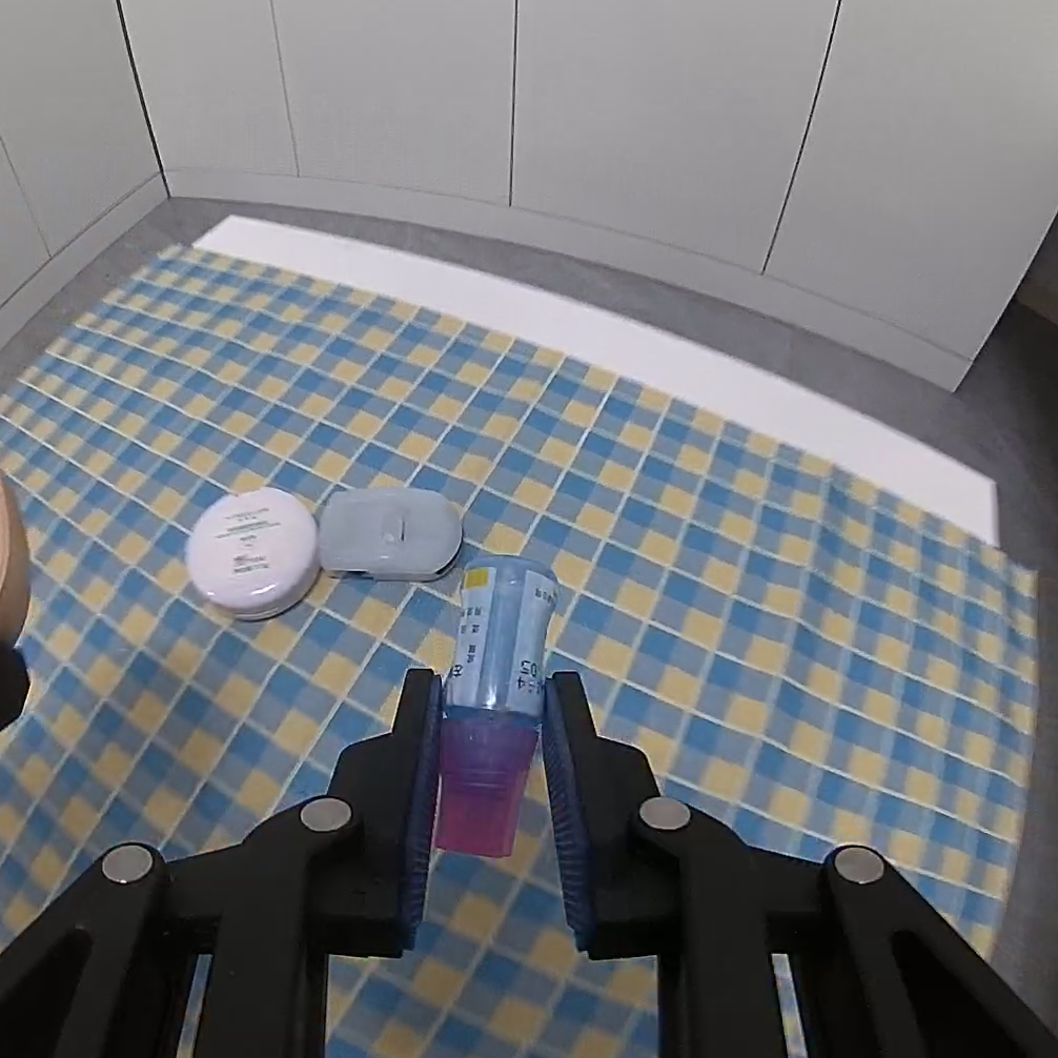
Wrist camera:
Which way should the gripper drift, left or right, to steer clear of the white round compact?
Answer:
Right.
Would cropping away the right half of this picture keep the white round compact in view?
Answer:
Yes.
